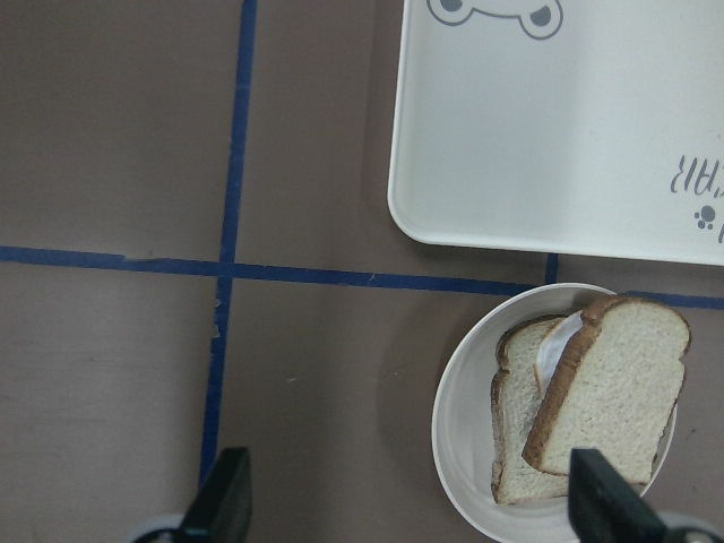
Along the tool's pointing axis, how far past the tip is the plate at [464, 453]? 8.6 in.
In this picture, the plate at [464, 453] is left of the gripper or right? Right.
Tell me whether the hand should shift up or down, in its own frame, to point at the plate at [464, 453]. Down.
